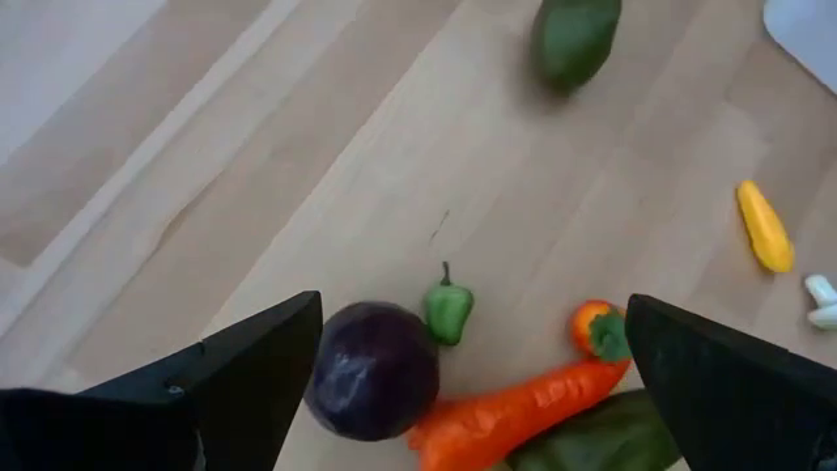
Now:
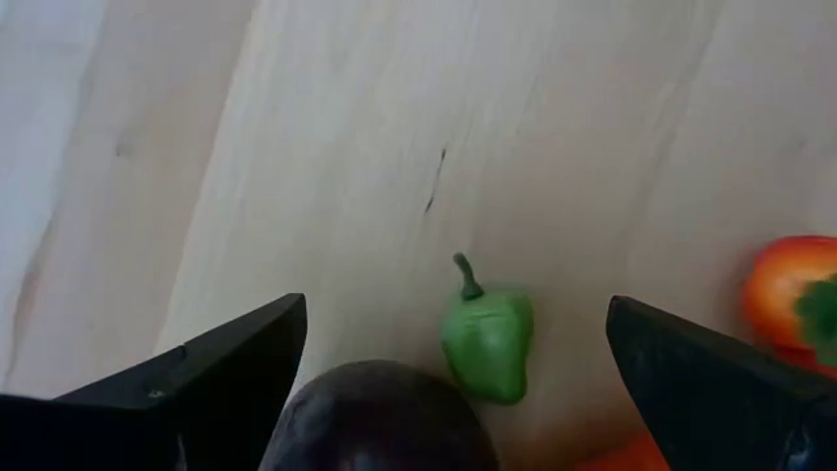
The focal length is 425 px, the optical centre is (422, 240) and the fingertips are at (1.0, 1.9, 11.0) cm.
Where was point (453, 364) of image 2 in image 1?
[428, 315]
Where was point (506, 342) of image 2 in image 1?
[458, 310]
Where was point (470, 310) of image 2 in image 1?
[444, 288]
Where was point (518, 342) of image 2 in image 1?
[464, 312]
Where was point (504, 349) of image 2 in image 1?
[456, 314]
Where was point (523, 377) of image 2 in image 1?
[460, 332]
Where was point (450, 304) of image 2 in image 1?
[433, 285]
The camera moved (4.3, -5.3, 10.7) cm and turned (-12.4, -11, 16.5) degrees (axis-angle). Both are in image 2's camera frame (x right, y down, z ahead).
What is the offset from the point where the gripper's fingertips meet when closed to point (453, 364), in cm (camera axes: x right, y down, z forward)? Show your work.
Match in image 1: (428, 315)
Lens distortion: small
Corrected for the turn = (428, 315) rotated by (12.4, 11, -16.5) degrees = (518, 207)
Parallax in y = 207 - 364 = -157 px
Pixels from centre = 207 - 240 = -33 px
Depth = (focal length × move down - pixels from centre × move ahead) / parallax = (425 × (-5.3) - (-33) × 10.7) / (-157) = (-2252.5 - (-353.1)) / (-157) = -1899.4 / (-157) = 12.1 cm
Right of the camera = (x - centre x) × depth / focal length = (453 - 422) × 12.1 / 425 = 0.9 cm
Down from the camera = (y - centre y) × depth / focal length = (364 - 240) × 12.1 / 425 = 3.5 cm
From the fingertips = (right, down, depth) - fingertips = (0.9, 3.5, 12.1) - (1.0, 1.9, 11.0) = (-0.1, 1.6, 1.1) cm
Would the fingertips close on that exact spot? no
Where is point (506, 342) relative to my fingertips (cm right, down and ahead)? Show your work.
Match in image 1: (458, 310)
Lens distortion: small
Corrected for the turn = (458, 310) rotated by (12.4, 11, -16.5) degrees = (547, 194)
Parallax in y = 194 - 342 = -148 px
Pixels from centre = 194 - 240 = -46 px
Depth = (focal length × move down - pixels from centre × move ahead) / parallax = (425 × (-5.3) - (-46) × 10.7) / (-148) = (-2252.5 - (-492.2)) / (-148) = -1760.3 / (-148) = 11.9 cm
Right of the camera = (x - centre x) × depth / focal length = (506 - 422) × 11.9 / 425 = 2.4 cm
Down from the camera = (y - centre y) × depth / focal length = (342 - 240) × 11.9 / 425 = 2.9 cm
From the fingertips = (right, down, depth) - fingertips = (2.4, 2.9, 11.9) - (1.0, 1.9, 11.0) = (1.4, 1.0, 0.9) cm
Would the fingertips close on that exact spot? maybe
